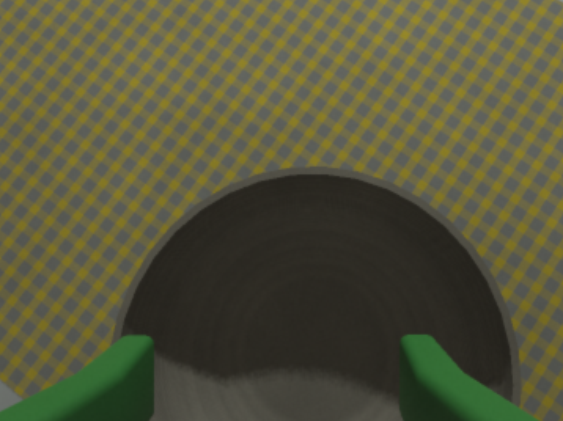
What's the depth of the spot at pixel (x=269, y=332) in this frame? Somewhere near 23.9 centimeters.
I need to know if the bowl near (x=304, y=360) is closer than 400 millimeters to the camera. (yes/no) yes
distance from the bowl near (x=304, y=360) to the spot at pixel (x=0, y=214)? About 16.2 centimeters, straight-line.
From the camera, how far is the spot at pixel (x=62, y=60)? About 26.7 centimeters from the camera.
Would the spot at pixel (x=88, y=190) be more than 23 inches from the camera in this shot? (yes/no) no
